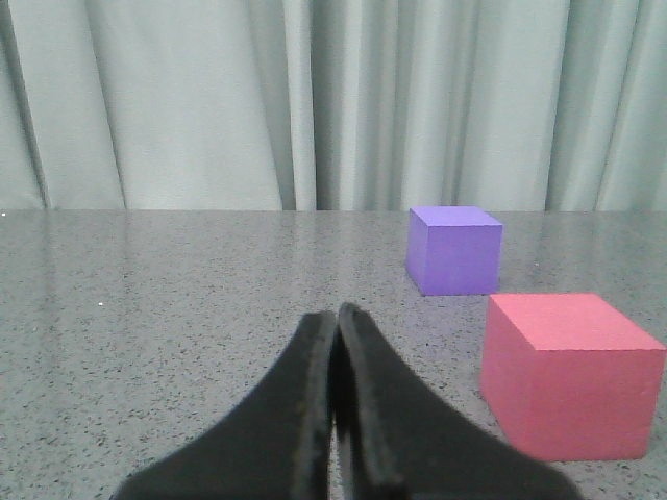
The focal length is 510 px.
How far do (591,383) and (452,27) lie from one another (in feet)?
1.657

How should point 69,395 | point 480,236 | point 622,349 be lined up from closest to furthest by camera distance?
point 622,349 < point 69,395 < point 480,236

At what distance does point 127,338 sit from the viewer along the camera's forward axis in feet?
1.123

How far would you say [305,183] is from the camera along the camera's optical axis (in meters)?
0.660

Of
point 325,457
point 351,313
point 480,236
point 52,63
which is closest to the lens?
point 325,457

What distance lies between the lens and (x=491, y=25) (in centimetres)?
64.2

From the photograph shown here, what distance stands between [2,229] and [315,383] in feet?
1.975

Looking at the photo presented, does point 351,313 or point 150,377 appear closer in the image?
point 351,313

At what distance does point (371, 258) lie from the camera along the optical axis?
1.629 feet

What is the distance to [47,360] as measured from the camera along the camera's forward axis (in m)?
0.314

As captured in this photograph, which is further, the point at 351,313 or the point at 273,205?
the point at 273,205

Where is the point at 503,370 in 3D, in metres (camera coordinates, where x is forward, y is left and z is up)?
(0.258, -0.085, -0.072)

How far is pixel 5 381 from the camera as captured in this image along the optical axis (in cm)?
29.2

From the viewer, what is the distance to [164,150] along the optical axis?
64.2 centimetres

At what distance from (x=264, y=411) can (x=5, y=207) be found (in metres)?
0.698

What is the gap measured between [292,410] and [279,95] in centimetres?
60.3

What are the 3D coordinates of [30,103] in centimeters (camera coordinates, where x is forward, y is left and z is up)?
(60.0, 35.4, 14.3)

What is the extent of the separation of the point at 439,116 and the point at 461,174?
0.328 feet

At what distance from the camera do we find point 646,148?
0.689m

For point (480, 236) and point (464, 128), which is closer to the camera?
point (480, 236)

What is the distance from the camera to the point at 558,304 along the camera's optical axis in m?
0.266

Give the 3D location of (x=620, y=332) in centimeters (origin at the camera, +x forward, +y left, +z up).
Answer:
(23.8, -13.2, -4.9)

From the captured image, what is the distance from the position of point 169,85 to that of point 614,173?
58.3 cm
